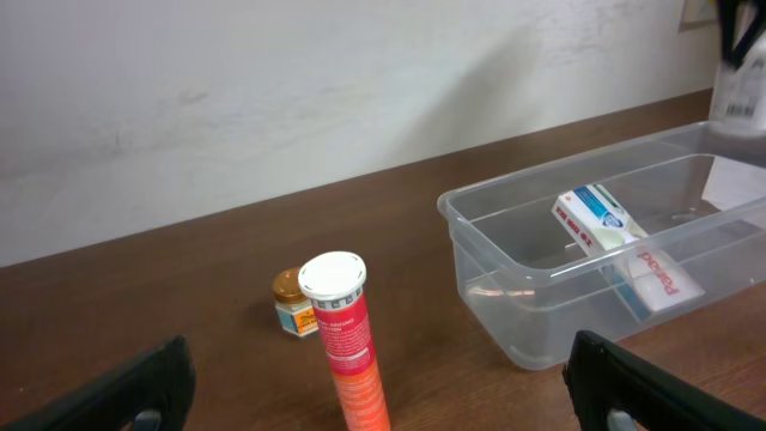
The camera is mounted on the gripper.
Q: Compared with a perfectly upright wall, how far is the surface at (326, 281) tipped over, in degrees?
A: 88
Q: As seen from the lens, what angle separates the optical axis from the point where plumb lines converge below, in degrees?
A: 61
